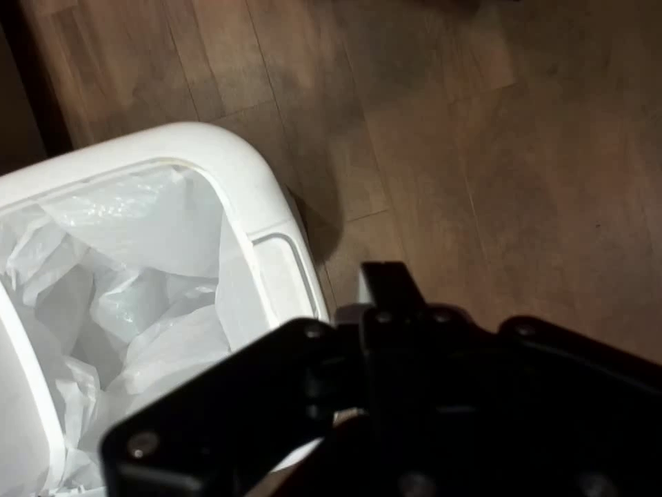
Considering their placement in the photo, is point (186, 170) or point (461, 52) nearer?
point (186, 170)

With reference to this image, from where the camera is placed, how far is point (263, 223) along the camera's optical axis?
1.375ft

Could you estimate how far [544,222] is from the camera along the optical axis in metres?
1.039

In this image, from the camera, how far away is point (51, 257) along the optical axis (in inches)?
19.81

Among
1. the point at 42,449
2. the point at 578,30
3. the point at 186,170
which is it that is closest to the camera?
the point at 186,170

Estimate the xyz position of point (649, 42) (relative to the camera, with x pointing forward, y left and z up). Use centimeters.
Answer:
(99.8, -59.6, 38.7)

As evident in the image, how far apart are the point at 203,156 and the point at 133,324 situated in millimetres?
332

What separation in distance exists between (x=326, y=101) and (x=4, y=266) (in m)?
0.704

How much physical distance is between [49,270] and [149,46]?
641mm

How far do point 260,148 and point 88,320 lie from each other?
1.717 ft

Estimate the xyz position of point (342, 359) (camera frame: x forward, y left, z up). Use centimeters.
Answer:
(12.2, -0.3, -2.7)

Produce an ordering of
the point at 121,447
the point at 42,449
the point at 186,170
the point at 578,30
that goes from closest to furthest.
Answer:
the point at 121,447 < the point at 186,170 < the point at 42,449 < the point at 578,30

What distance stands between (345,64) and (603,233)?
0.607 m

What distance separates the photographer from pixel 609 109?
1013mm

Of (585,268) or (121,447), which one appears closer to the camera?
(121,447)

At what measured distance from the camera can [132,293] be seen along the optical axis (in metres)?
0.637

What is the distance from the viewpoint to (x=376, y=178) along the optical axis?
1.031 meters

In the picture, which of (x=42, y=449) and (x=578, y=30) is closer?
(x=42, y=449)

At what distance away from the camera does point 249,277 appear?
0.424 m

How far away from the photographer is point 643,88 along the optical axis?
3.309 feet

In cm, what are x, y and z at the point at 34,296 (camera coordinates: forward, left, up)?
(50.1, 30.5, -4.9)

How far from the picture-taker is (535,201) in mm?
1034

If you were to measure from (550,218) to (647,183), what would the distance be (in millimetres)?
189
